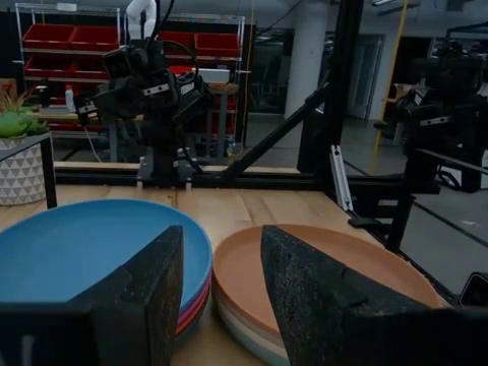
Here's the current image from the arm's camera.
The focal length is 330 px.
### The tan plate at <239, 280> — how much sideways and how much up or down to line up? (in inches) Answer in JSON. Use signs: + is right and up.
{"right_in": 1.3, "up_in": -6.0}

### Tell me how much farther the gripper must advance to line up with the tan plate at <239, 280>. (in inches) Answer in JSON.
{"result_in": 7.5}

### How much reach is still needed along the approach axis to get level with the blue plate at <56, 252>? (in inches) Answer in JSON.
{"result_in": 7.4}

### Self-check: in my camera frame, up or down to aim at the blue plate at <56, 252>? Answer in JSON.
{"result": "down"}

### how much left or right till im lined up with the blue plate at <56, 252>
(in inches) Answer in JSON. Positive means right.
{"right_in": -6.0}

